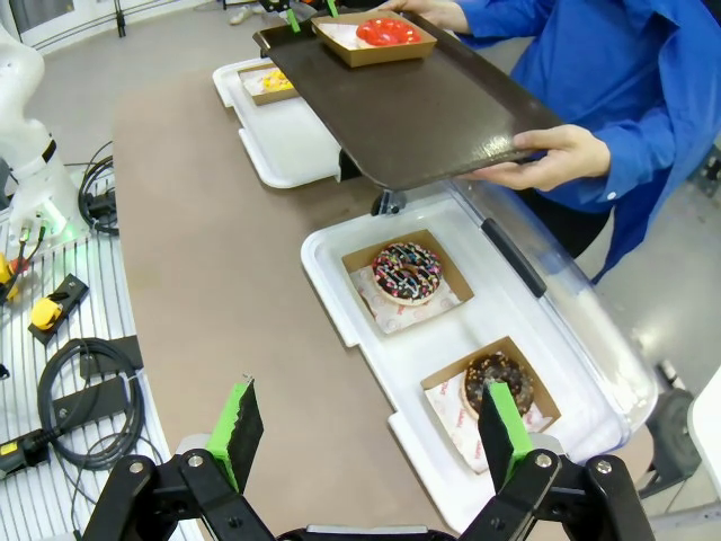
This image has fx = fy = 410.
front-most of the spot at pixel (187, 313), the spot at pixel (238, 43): The spot at pixel (187, 313)
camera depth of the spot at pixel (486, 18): 620 mm
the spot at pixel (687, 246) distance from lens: 2053 mm
